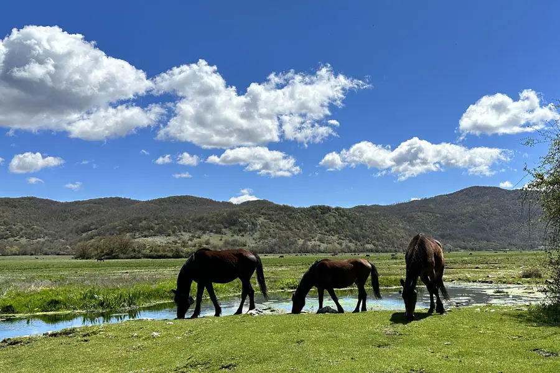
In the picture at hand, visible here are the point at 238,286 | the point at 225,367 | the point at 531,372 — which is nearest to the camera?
the point at 531,372

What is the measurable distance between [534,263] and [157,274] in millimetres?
51290

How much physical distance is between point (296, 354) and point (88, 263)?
232 feet

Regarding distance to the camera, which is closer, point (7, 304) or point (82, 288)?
point (7, 304)

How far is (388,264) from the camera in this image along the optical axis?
58875 millimetres

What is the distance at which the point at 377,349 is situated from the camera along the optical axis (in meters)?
8.65

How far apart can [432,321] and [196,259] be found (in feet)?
29.2

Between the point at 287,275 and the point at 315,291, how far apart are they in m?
11.5

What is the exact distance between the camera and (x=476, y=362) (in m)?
7.43

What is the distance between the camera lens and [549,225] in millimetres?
12852

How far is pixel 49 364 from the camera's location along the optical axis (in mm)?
9391

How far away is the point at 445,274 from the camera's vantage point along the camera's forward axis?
134ft

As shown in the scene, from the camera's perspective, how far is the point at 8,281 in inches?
1270

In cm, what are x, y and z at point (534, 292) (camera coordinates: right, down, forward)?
(1597, 666, 2348)

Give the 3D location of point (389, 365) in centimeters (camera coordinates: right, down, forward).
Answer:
(221, 360, 752)

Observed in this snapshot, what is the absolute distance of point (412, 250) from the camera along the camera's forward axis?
12.6 meters

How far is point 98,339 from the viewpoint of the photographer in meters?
11.4

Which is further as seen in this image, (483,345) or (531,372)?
(483,345)

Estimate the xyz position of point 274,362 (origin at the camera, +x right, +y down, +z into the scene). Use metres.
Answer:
(-0.12, 3.89, 8.28)

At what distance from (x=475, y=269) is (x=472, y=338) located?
143ft

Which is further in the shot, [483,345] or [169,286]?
[169,286]

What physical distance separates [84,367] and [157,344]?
1.96m

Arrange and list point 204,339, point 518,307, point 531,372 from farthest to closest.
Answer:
point 518,307 > point 204,339 > point 531,372
